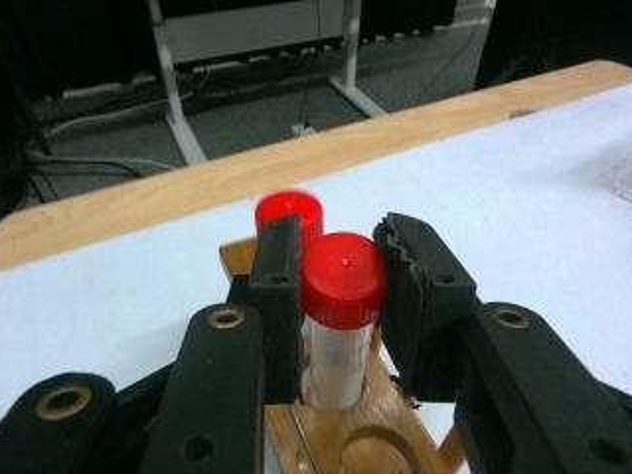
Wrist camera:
What's the straight distance from the red-capped tube @ <340, 316> over to pixel <50, 263> (centimetres)? Answer: 27.5 cm.
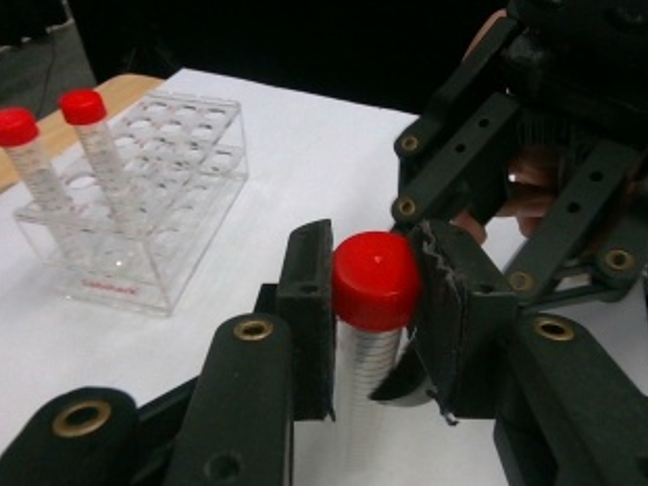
What's the straight distance from pixel <484, 376> over to the red cap @ <376, 278> (centimetres)? Answer: 2.5 cm.
